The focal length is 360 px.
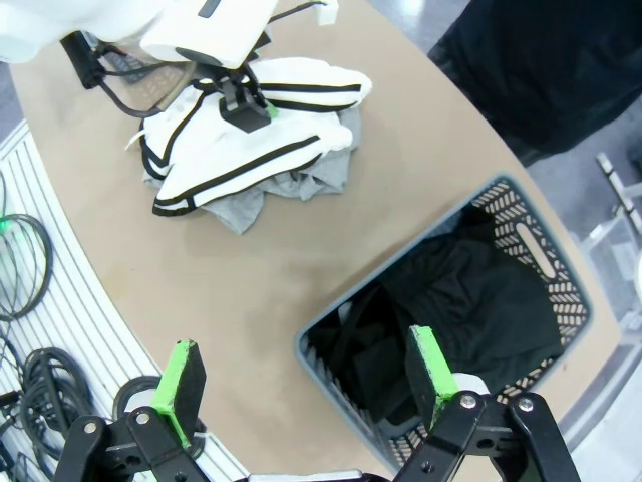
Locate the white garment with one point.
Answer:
(252, 136)

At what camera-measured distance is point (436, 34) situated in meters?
1.510

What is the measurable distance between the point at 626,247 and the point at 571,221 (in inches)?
13.28

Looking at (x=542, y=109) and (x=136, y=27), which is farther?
(x=542, y=109)

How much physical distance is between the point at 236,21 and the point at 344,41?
384 mm

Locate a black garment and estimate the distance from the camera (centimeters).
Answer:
(451, 302), 34.1 centimeters

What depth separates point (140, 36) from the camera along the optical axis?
0.591 ft

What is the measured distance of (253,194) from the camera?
457 mm

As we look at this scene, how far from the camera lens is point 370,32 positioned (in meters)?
0.513

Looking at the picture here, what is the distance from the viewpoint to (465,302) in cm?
33.4

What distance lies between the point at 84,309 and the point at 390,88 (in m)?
0.658

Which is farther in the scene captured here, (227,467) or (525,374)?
(227,467)

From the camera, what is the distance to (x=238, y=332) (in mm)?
452

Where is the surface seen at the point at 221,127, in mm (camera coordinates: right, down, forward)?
(-119, -146, 407)

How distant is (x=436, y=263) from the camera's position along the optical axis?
37.2cm

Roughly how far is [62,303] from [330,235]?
1.776ft

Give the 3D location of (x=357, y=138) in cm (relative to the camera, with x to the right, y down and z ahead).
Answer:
(4.8, -14.8, 46.4)

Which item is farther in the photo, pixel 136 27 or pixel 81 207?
pixel 81 207

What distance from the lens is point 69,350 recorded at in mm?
570
